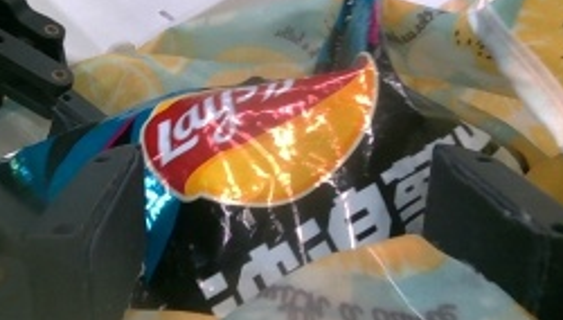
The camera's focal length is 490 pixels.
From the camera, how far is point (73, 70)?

16.8 centimeters

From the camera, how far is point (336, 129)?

11.2 centimeters

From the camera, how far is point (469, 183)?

8.8 centimeters

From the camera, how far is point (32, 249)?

6.3 centimeters

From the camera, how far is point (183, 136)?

11.3 centimeters

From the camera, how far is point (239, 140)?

11.1 centimeters

